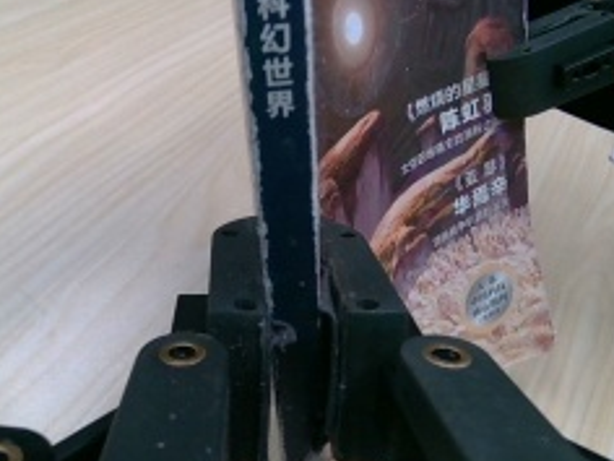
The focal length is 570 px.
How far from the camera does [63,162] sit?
0.993 feet

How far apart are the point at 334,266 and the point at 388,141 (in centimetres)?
9.3

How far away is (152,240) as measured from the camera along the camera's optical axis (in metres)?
0.278

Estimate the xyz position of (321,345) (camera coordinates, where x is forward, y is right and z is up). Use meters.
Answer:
(0.080, 0.002, -0.016)

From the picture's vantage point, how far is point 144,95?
1.189ft

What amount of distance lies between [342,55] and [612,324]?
23.4 centimetres

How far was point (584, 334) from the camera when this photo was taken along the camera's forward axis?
0.300 metres

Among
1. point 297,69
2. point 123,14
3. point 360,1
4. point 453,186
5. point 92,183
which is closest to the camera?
point 297,69

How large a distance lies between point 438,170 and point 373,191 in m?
0.033

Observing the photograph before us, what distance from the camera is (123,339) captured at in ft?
0.772

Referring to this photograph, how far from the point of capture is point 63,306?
0.786ft

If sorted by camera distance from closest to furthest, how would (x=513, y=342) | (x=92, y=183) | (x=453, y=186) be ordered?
(x=453, y=186) → (x=513, y=342) → (x=92, y=183)

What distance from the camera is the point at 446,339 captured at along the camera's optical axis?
0.080 meters

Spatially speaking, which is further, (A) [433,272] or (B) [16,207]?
(B) [16,207]

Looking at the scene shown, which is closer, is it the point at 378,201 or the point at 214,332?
the point at 214,332

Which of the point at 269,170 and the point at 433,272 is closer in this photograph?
the point at 269,170

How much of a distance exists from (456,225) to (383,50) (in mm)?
76

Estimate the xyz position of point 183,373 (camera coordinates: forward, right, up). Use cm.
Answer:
(6.8, -1.5, -1.8)

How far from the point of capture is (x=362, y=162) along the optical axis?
170 millimetres

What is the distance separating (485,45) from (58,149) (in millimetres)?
231

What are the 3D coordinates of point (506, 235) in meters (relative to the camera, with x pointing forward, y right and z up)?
(0.231, 0.077, -0.002)

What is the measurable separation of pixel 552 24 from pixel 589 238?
0.605 feet

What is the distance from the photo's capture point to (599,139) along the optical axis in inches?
17.44
